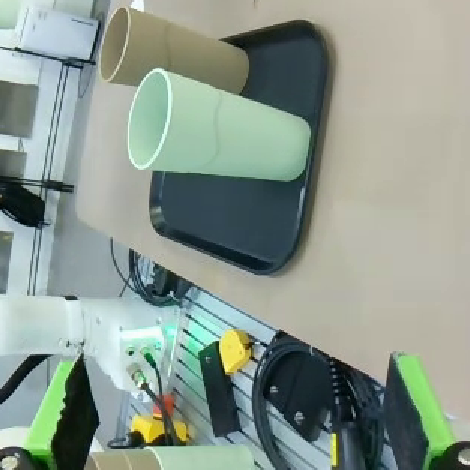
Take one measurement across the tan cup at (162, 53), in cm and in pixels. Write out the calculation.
True span ≈ 17.1 cm
Endpoints: (102, 41), (248, 70)
Span in the image = √((248 - 102)² + (70 - 41)²) = 149 px
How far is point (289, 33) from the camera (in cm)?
55.1
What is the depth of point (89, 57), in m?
4.040
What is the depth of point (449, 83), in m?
0.387
